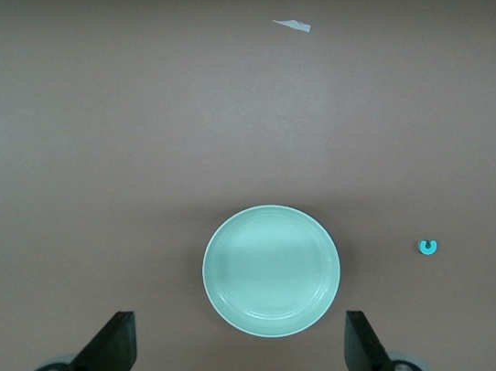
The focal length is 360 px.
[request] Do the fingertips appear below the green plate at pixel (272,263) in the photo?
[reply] Yes.
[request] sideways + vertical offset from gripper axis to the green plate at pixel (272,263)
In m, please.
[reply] The gripper should go 0.022 metres to the right and 0.086 metres down.
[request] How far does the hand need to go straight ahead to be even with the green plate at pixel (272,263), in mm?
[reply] About 356 millimetres.
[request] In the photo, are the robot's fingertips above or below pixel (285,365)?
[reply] The robot's fingertips appear above pixel (285,365) in the photo.
